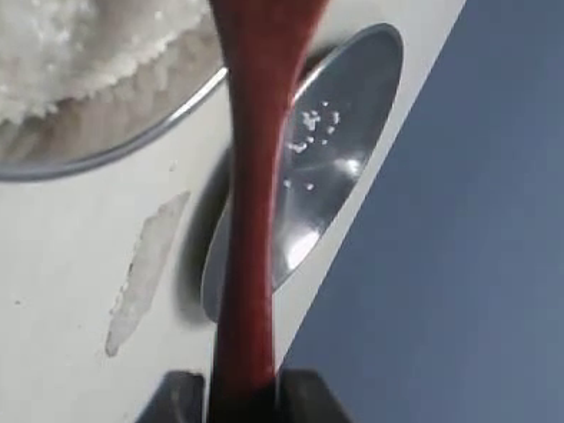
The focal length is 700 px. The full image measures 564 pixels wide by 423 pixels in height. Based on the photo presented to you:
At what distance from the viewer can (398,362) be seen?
0.868 metres

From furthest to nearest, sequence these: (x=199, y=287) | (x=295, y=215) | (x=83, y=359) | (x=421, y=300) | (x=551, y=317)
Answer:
(x=421, y=300) > (x=551, y=317) > (x=295, y=215) > (x=199, y=287) > (x=83, y=359)

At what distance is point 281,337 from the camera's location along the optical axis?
63.9 cm

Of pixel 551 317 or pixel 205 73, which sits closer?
pixel 205 73

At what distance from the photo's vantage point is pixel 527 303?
31.68 inches

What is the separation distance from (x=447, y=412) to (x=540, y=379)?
0.114m

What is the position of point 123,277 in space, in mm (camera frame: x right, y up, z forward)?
(-71, -30, 314)

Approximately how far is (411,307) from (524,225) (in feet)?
0.530

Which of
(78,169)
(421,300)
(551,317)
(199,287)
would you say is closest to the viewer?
(78,169)

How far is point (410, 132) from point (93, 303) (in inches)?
23.92

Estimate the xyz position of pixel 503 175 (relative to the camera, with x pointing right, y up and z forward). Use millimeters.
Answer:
(246, 40, 807)

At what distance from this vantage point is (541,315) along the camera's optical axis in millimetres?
799

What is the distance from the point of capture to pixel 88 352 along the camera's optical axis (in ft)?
1.051

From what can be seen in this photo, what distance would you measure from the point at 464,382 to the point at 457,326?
6.6 cm

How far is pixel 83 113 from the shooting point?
140 mm

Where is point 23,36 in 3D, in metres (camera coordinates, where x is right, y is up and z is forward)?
(-0.042, 0.028, 0.114)

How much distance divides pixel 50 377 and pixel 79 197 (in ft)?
0.316

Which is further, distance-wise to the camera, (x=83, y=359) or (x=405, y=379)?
(x=405, y=379)

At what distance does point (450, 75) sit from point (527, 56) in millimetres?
82

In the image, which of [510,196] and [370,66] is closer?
[370,66]

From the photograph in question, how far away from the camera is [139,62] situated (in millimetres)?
152

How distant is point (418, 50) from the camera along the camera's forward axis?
1.765ft

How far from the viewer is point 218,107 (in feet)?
1.017
